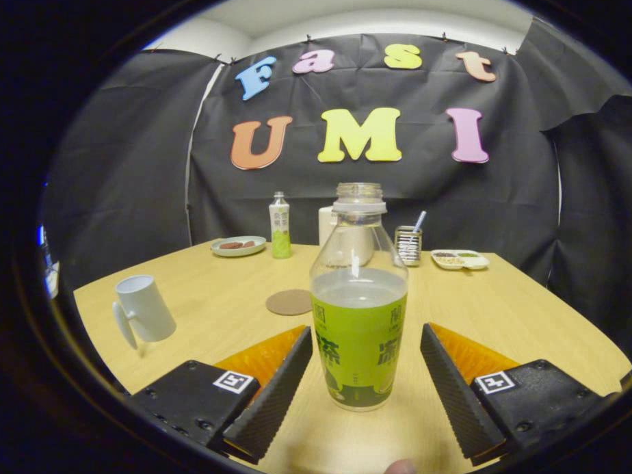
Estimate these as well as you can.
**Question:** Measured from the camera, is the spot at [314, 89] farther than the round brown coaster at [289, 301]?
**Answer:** Yes.

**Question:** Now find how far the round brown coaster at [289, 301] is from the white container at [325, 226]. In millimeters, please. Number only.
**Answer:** 255

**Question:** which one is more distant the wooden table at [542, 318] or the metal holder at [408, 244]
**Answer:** metal holder

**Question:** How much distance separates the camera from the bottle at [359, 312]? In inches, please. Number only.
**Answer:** 3.9

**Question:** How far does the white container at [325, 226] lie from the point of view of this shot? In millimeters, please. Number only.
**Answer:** 555

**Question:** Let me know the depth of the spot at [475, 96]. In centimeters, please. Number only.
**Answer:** 53.9

